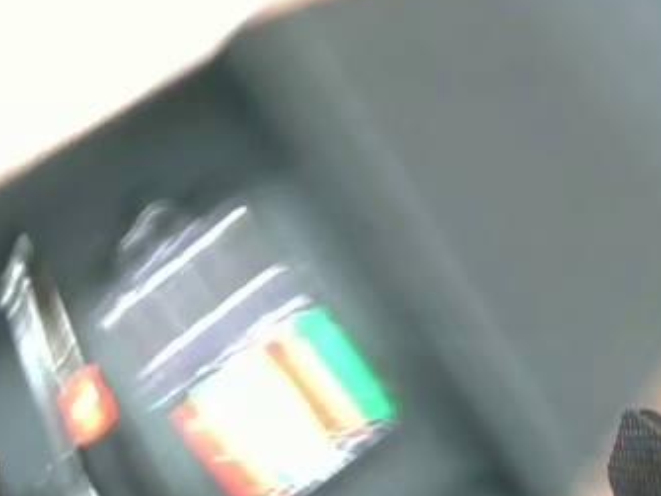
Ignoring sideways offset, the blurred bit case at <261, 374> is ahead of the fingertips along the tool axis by 14 centimetres.
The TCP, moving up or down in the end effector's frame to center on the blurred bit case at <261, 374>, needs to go 11 centimetres down.
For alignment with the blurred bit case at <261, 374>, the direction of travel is left.
